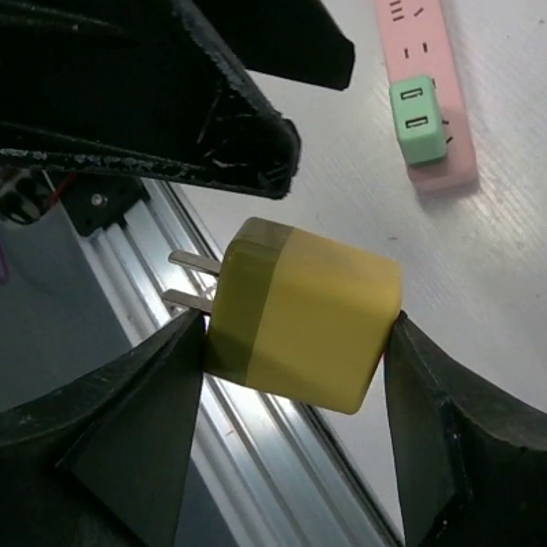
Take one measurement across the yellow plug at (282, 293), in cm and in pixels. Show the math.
Physical size ≈ 4.3 cm
Edge pixels: (252, 386), (303, 230)
Size in pixels = √((303 - 252)² + (386 - 230)²) = 164 px
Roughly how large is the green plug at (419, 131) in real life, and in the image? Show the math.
Physical size ≈ 5.0 cm
Edge pixels: (408, 80), (427, 162)
Size in pixels = √((427 - 408)² + (162 - 80)²) = 84 px
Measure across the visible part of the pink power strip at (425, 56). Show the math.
Physical size ≈ 4.3 cm
Edge pixels: (387, 64), (451, 51)
Size in pixels = √((451 - 387)² + (64 - 51)²) = 65 px
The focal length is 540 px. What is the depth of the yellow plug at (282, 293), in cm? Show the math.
Depth = focal length × physical size / size in pixels = 540 × 4.3 / 164 = 14.2 cm
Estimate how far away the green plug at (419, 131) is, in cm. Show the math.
Depth = focal length × physical size / size in pixels = 540 × 5.0 / 84 = 32.1 cm
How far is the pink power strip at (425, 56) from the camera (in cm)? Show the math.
Depth = focal length × physical size / size in pixels = 540 × 4.3 / 65 = 35.7 cm
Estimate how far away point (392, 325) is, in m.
0.130
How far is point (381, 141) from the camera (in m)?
0.388
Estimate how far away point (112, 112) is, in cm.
9.4
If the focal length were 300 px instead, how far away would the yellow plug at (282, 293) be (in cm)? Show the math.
Depth = focal length × physical size / size in pixels = 300 × 4.3 / 164 = 7.9 cm
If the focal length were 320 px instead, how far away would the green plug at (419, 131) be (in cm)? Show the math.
Depth = focal length × physical size / size in pixels = 320 × 5.0 / 84 = 19.0 cm
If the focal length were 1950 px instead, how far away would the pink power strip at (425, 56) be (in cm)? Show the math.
Depth = focal length × physical size / size in pixels = 1950 × 4.3 / 65 = 129.0 cm
